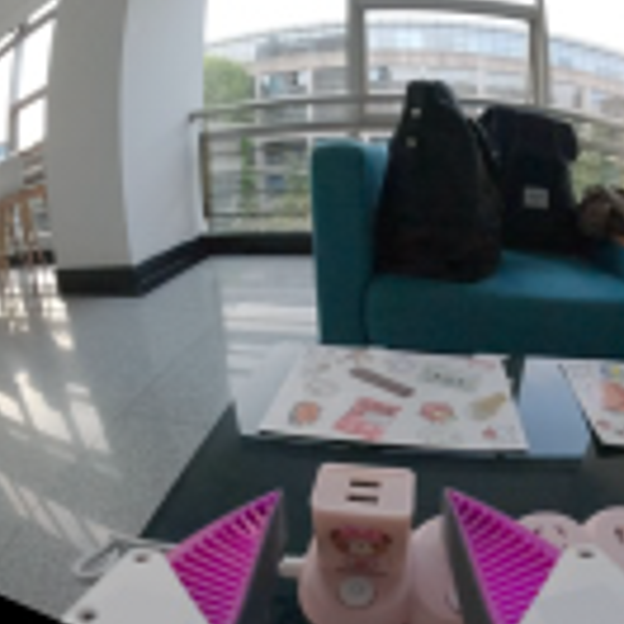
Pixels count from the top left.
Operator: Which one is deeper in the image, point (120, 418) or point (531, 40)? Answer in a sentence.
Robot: Point (531, 40), it's more distant.
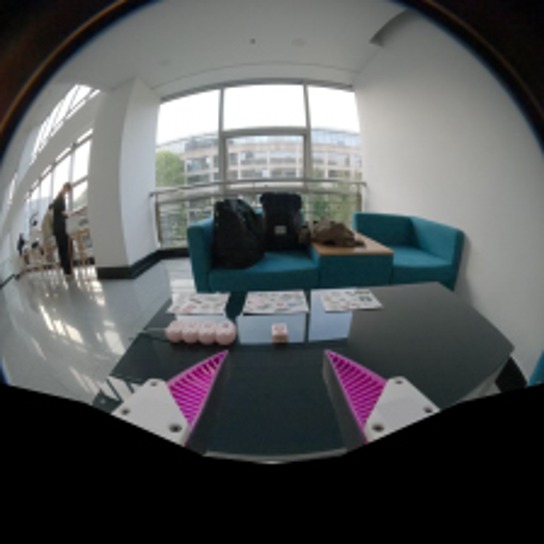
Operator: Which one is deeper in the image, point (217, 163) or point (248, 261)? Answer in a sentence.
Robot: Point (217, 163), it's more distant.
